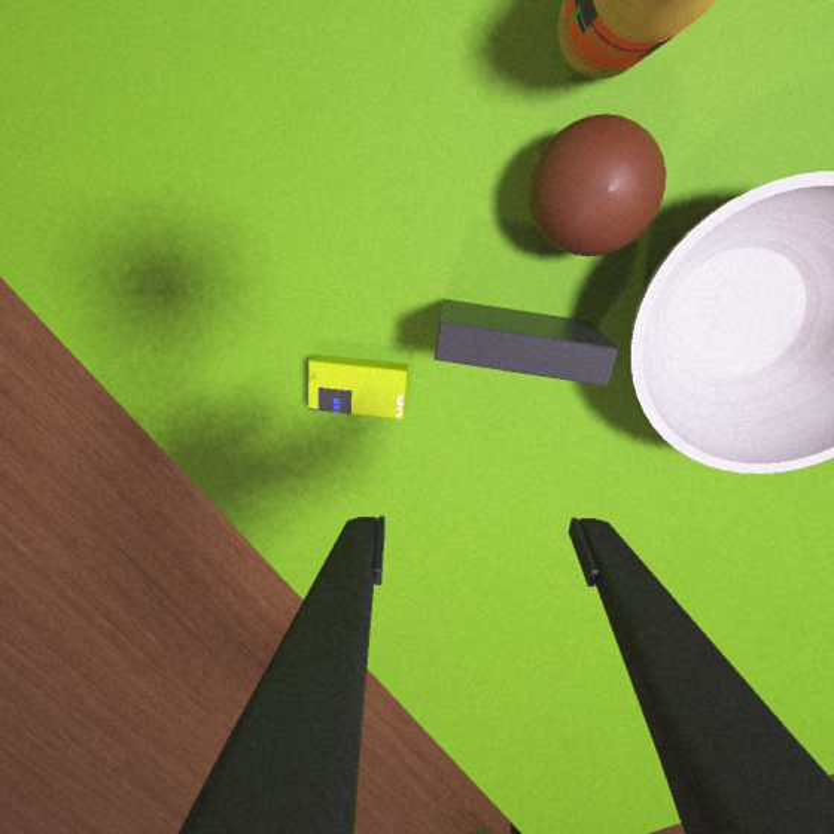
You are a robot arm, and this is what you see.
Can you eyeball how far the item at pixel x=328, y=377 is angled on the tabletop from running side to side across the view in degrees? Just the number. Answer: 5
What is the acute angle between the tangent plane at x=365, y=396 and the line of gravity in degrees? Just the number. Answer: 90
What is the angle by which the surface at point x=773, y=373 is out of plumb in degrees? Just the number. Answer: 41
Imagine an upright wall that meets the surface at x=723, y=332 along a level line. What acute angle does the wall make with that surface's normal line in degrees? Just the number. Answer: 0
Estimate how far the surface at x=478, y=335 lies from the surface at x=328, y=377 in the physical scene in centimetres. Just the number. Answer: 9
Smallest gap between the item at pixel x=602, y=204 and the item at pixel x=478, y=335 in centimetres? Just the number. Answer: 3
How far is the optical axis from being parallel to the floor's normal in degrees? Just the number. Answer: 23
